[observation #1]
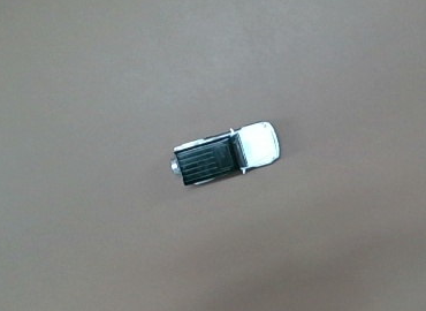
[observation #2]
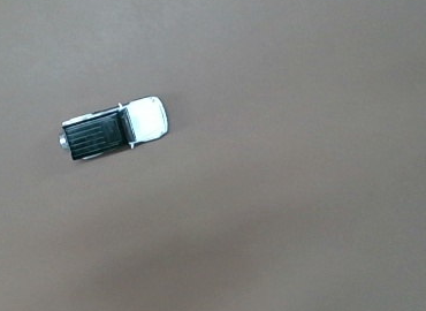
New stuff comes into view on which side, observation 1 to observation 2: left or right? right
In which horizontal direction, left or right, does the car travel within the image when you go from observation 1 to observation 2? left
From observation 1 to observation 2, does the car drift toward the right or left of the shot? left
